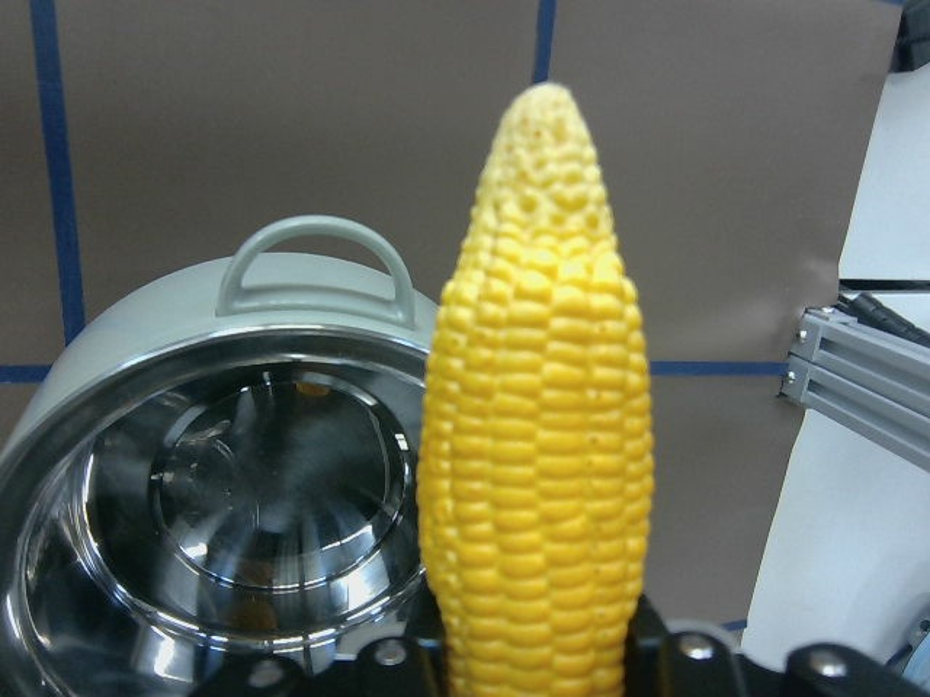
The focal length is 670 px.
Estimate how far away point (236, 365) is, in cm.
24.3
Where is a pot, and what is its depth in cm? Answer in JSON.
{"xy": [208, 463], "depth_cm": 34.3}
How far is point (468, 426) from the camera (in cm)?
11.2
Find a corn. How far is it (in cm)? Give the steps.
Location: (534, 487)
Edge pixels: (426, 390), (648, 390)
Apparent span = 648 − 426 = 222 px
True span ≈ 3.9 cm
Depth = focal length × true span ÷ apparent span = 670 × 3.9 ÷ 222 = 11.8 cm
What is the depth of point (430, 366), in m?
0.121
